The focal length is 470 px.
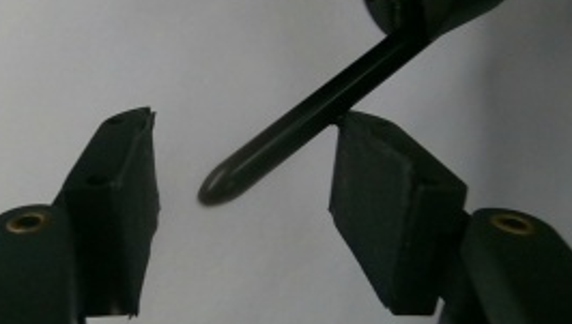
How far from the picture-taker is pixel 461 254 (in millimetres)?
85

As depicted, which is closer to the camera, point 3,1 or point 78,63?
point 78,63

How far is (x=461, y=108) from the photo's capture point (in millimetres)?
194

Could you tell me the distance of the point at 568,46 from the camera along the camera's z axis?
193 mm

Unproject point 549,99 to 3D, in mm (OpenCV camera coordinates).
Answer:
(94, -22, 186)

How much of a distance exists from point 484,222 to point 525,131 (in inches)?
4.46

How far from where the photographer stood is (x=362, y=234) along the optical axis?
0.339ft

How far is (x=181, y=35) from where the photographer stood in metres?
0.262

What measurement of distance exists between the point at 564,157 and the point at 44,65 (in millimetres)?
288

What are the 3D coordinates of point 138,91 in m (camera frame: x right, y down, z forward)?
(-0.083, -0.040, 0.255)

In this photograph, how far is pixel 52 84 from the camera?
0.283m

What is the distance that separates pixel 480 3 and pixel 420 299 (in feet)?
0.212

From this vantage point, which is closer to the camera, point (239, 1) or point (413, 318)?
point (413, 318)

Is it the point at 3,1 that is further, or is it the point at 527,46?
the point at 3,1

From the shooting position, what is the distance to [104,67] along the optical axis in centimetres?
27.3

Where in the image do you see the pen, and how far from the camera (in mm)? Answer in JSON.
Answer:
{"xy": [269, 153], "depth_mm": 105}

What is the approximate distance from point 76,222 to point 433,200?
2.50 inches

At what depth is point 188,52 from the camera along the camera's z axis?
25.5 centimetres
